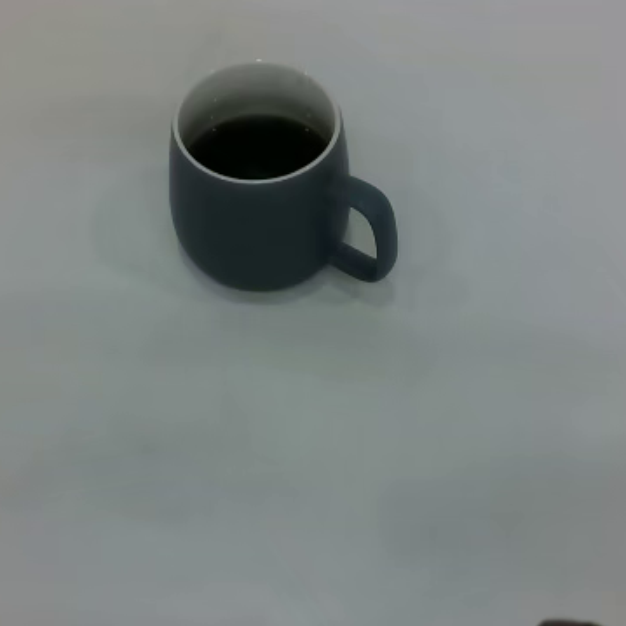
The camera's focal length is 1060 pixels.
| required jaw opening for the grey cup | 0.09 metres |
